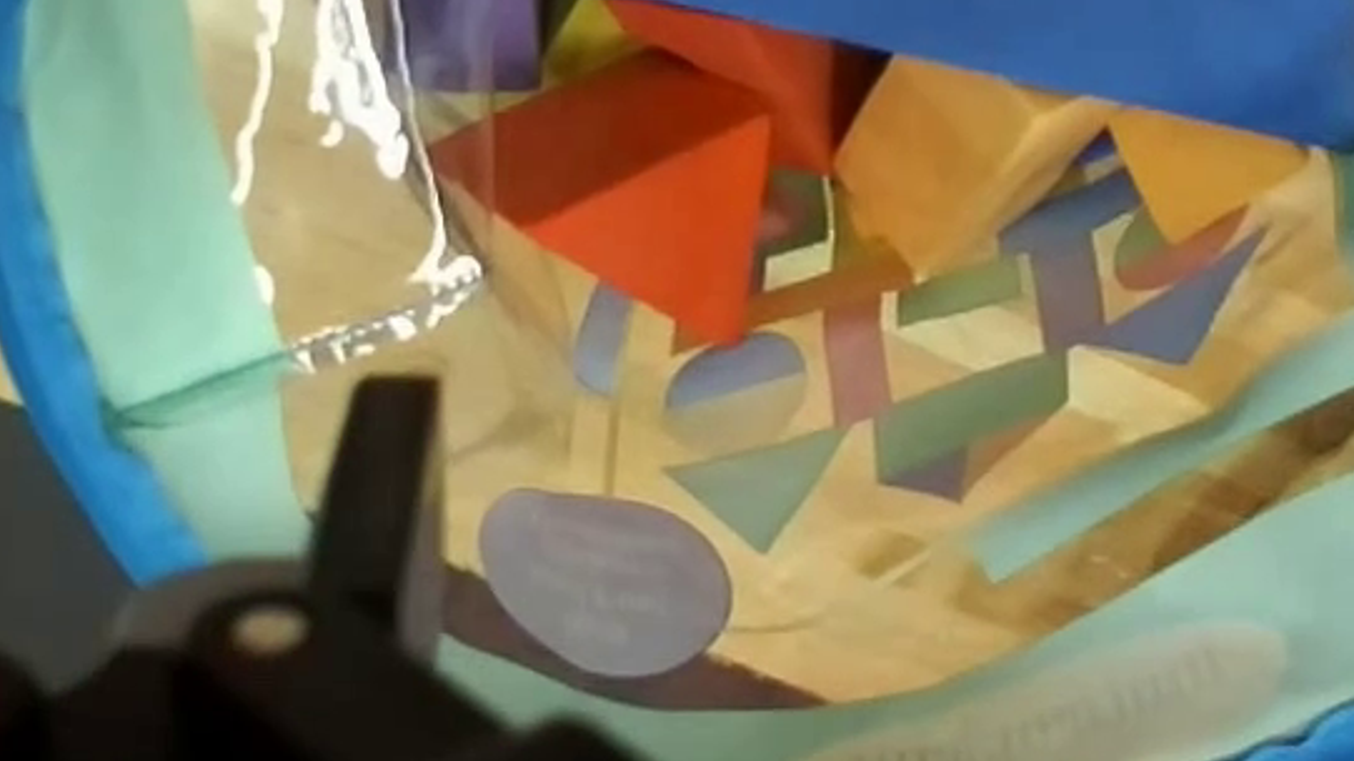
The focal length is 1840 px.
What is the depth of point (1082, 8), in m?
0.357
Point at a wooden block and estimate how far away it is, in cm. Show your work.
Position in the image: (964, 141)
Edge pixels: (884, 73), (1030, 206)
Apparent size = sqrt((1030 - 884)**2 + (206 - 73)**2) = 197 px
Real size ~ 4.5 cm
Distance from the camera = focal length * real size / apparent size = 1840 * 4.5 / 197 = 42.0 cm
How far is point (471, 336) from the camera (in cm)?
37.5
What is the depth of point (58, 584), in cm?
216.1
